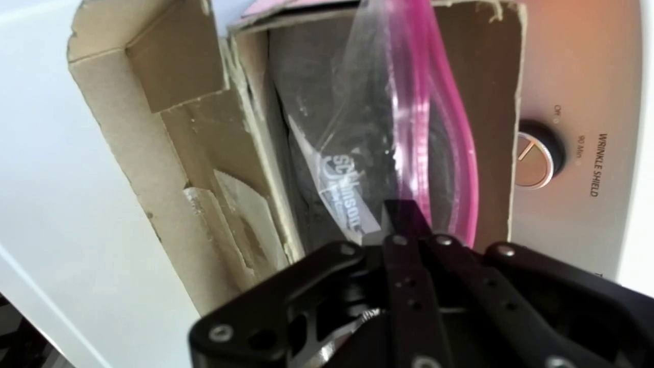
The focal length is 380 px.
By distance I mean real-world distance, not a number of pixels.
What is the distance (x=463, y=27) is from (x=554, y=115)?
0.486 ft

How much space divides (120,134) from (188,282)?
0.111m

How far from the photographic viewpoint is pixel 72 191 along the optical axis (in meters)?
0.379

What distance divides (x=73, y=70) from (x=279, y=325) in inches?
6.44

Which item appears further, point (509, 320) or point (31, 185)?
point (31, 185)

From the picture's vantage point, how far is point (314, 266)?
0.362 feet

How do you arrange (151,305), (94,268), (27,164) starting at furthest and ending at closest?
(151,305) → (94,268) → (27,164)

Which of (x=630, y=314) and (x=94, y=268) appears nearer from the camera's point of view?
(x=630, y=314)

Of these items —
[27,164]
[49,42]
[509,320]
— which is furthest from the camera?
[27,164]

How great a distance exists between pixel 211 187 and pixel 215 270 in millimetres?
85

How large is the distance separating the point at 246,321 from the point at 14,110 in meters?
0.369

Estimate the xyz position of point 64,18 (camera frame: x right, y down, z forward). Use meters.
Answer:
(-0.210, -0.133, 0.304)

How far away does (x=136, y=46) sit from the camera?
0.596 ft

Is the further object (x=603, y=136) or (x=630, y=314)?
(x=603, y=136)

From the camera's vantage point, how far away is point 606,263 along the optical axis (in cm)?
28.2

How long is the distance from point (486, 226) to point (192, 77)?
156mm

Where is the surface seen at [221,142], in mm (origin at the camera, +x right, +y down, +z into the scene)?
(-48, -19, 169)

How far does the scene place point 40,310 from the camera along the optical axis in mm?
449

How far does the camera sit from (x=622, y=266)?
27.6cm

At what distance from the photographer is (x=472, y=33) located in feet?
0.481

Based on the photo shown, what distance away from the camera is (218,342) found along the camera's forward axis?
3.25 inches

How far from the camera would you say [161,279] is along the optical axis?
1.472 ft

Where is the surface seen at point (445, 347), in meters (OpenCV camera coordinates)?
(0.023, 0.032, 0.073)
